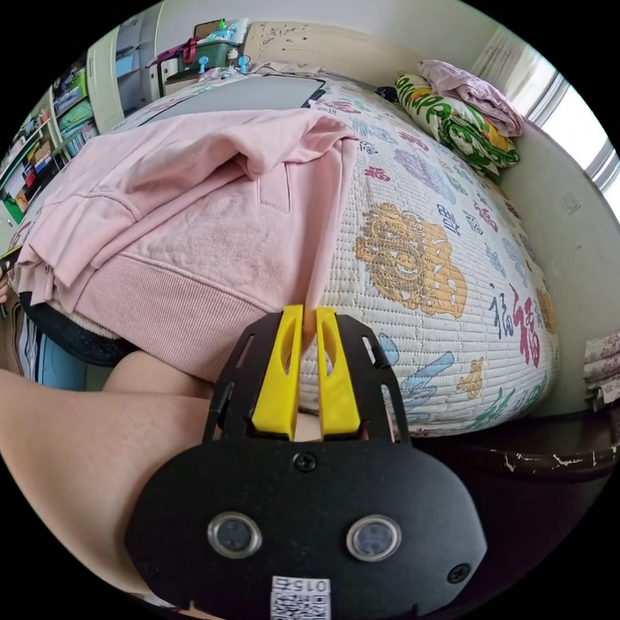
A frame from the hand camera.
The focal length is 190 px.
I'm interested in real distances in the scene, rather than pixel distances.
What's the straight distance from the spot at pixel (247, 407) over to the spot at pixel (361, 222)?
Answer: approx. 0.249 m
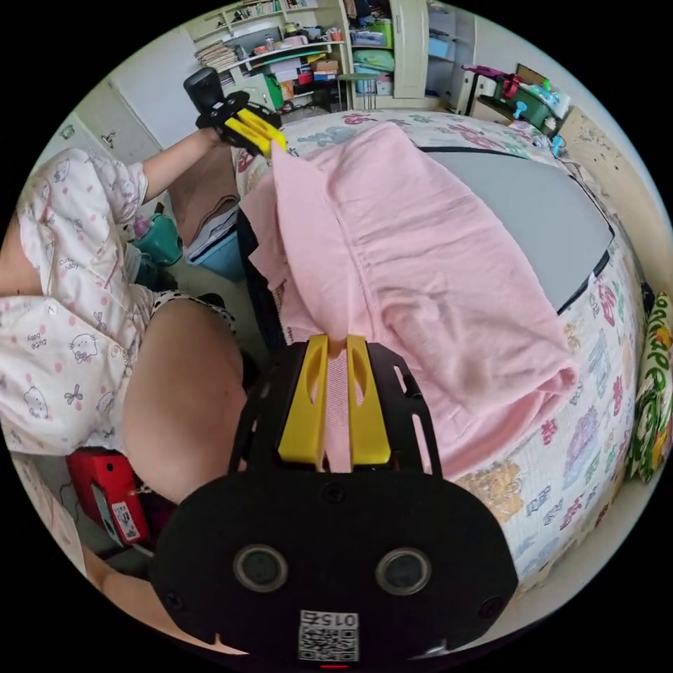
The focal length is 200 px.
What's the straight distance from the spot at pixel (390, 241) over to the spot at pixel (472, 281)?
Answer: approx. 0.130 m
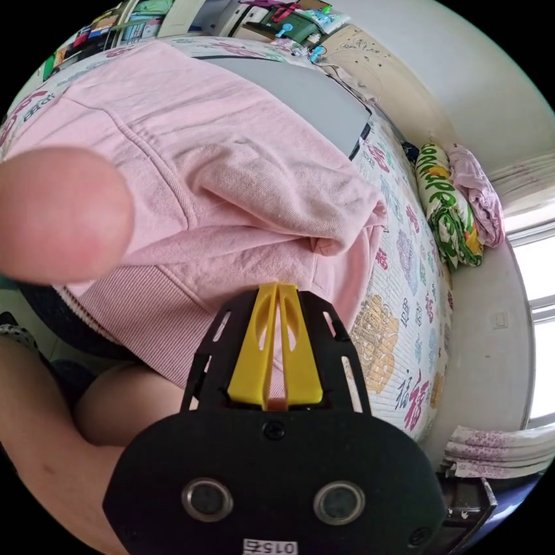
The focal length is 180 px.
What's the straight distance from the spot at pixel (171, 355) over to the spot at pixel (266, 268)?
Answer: approx. 0.126 m
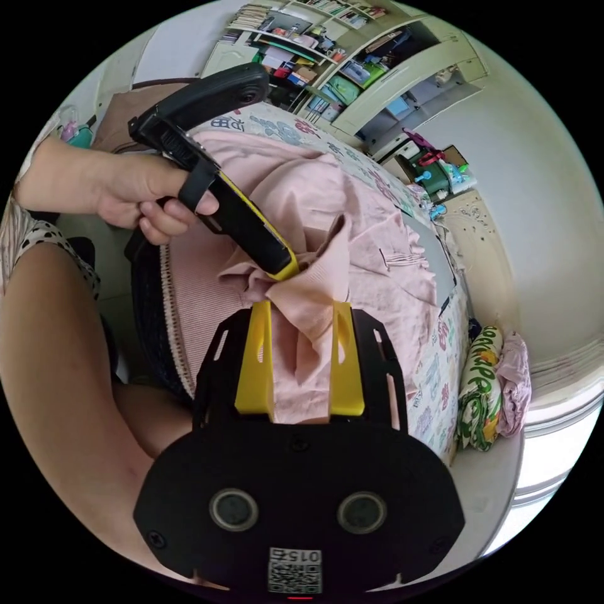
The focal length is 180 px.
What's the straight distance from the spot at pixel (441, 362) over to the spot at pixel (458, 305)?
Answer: approx. 0.799 m
